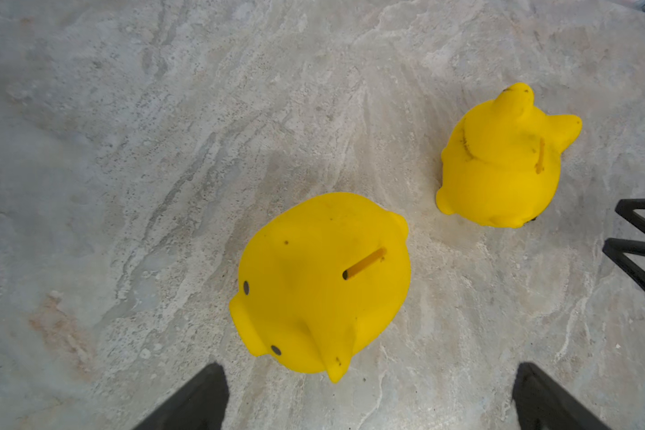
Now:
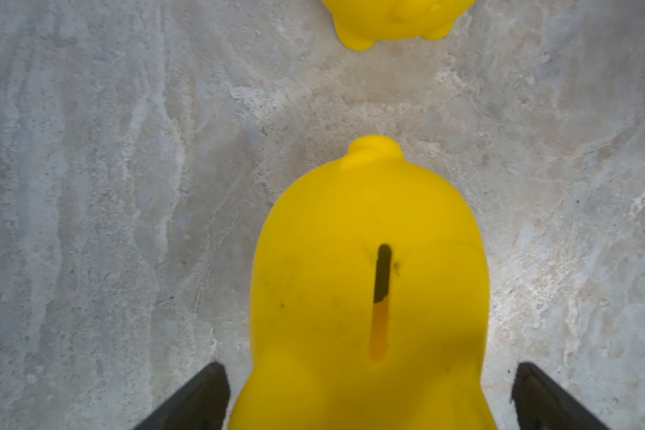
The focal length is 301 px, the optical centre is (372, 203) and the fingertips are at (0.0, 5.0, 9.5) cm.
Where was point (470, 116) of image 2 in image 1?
[488, 272]
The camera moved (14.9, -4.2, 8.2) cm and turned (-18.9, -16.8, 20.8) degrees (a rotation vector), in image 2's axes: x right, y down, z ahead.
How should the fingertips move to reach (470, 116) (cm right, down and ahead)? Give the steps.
In image 1: (488, 272)
Lens distortion: small
Without the rotation = (488, 272) rotated by (18.9, 16.8, -20.8) degrees = (607, 104)
Parallax in x = 607 - 470 = 137 px
Pixels from centre = 607 - 372 = 235 px
Depth = (focal length × move right - pixels from centre × move ahead) / parallax = (301 × 14.9 - 235 × 8.2) / 137 = (4484.9 - 1927) / 137 = 2557.9 / 137 = 18.7 cm
Right of the camera ≈ 6.0 cm
Down from the camera ≈ -5.1 cm
Offset = (right, down, depth) - fingertips = (6.0, -5.1, 18.7) - (0.0, 5.0, 9.5) = (6.0, -10.1, 9.2) cm
Between the fingers? no
